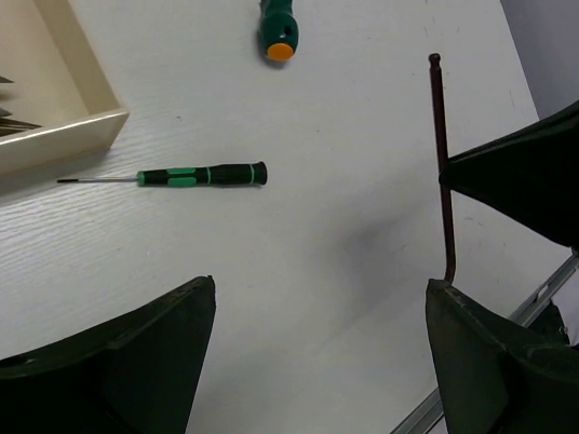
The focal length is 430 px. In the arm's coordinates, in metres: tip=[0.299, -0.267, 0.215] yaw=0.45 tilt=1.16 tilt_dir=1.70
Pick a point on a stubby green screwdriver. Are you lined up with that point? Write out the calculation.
Stubby green screwdriver: at (279, 26)
Going straight down, the gripper lands at: (166, 300)
Offset right in the image ≈ 0.064 m
Offset up in the image ≈ 0.227 m
Image right, in the arm's axes = (cos(yaw), sin(yaw)) = (cos(0.45), sin(0.45)) = (0.900, 0.435)
Image up, in the arm's axes = (-sin(yaw), cos(yaw)) = (-0.435, 0.900)
Move = offset right × image right + offset up × image up = 0.064 × (0.900, 0.435) + 0.227 × (-0.435, 0.900) = (-0.041, 0.232) m
Goal = tip + move = (0.299, -0.267) + (-0.041, 0.232) = (0.258, -0.035) m
Distance to move = √((-0.041)² + 0.232²) = 0.236 m
Lined up (within 0.02 m)? 0.236 ≥ 0.02, so no
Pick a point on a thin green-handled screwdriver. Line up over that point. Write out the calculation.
Thin green-handled screwdriver: at (200, 175)
Going straight down, the gripper lands at: (166, 300)
Offset right in the image ≈ 0.014 m
Offset up in the image ≈ 0.094 m
Image right, in the arm's axes = (cos(yaw), sin(yaw)) = (cos(0.45), sin(0.45)) = (0.900, 0.435)
Image up, in the arm's axes = (-sin(yaw), cos(yaw)) = (-0.435, 0.900)
Move = offset right × image right + offset up × image up = 0.014 × (0.900, 0.435) + 0.094 × (-0.435, 0.900) = (-0.028, 0.091) m
Goal = tip + move = (0.299, -0.267) + (-0.028, 0.091) = (0.271, -0.176) m
Distance to move = √((-0.028)² + 0.091²) = 0.095 m
Lined up before moving (within 0.02 m)? 0.095 ≥ 0.02, so no
